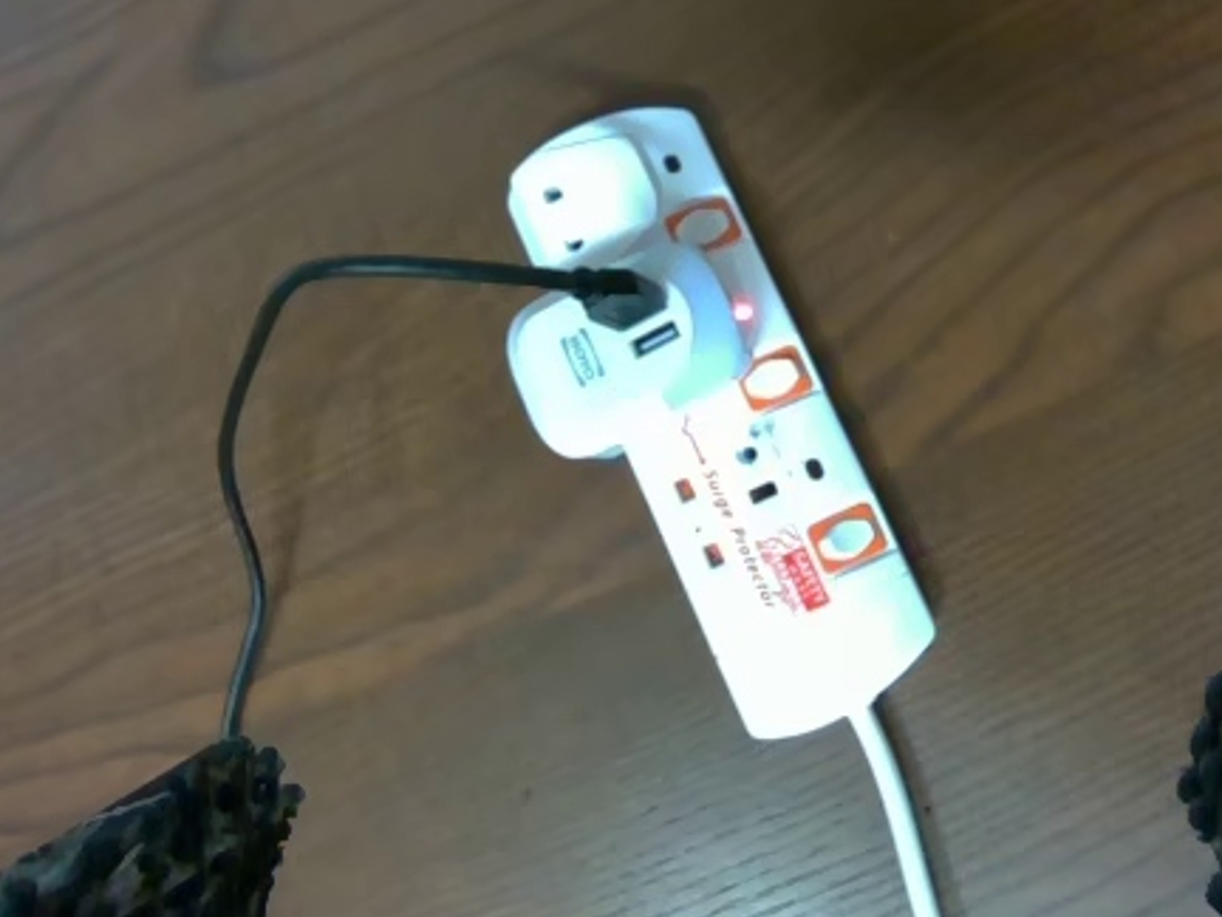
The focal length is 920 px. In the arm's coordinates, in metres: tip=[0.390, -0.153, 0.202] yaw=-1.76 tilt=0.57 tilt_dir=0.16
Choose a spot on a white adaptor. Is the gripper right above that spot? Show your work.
White adaptor: at (691, 394)
Where the gripper would land: (833, 630)
Gap right in the image ≈ -0.037 m
Gap up in the image ≈ 0.068 m
Image right, in the arm's axes = (cos(yaw), sin(yaw)) = (cos(-1.76), sin(-1.76)) = (-0.188, -0.982)
Image up, in the arm's axes = (-sin(yaw), cos(yaw)) = (0.982, -0.188)
Move = gap right · image right + gap up · image up = -0.037 · (-0.188, -0.982) + 0.068 · (0.982, -0.188) = (0.074, 0.024) m
New position = tip + move = (0.390, -0.153) + (0.074, 0.024) = (0.464, -0.129) m
Length of the move = √(0.074² + 0.024²) = 0.078 m
Lined up (within 0.02 m)? 0.078 ≥ 0.02, so no
